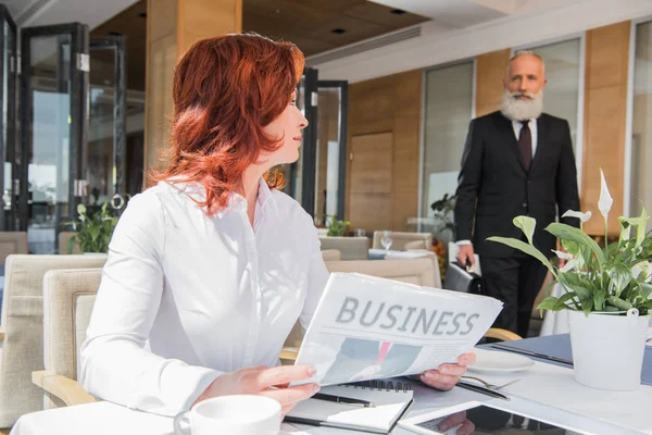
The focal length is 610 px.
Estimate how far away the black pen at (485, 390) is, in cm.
93.9
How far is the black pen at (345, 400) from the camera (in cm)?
82.8
